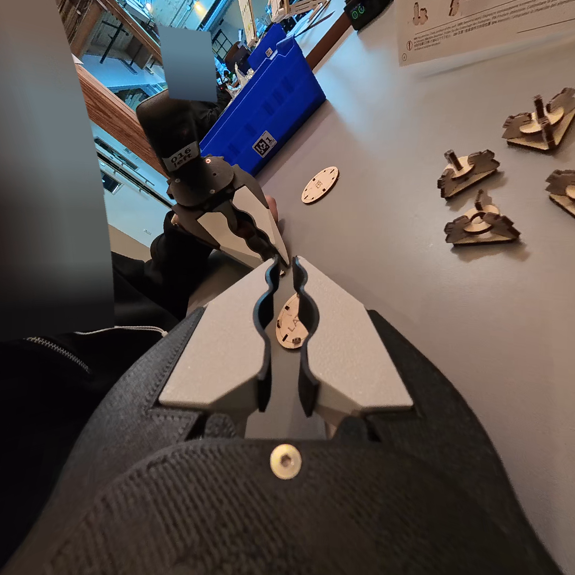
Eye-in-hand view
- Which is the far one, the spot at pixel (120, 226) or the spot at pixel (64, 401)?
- the spot at pixel (120, 226)
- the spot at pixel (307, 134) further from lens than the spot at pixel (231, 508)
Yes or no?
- yes
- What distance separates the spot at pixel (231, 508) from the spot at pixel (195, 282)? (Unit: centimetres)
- approx. 41.8 cm
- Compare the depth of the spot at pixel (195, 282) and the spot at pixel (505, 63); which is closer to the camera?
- the spot at pixel (505, 63)
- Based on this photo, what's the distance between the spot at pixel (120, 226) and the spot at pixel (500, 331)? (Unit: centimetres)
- approx. 433.5 cm
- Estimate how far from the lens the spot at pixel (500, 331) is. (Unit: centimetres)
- approx. 11.7 cm
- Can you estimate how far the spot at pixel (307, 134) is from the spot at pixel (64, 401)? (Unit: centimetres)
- approx. 47.8 cm
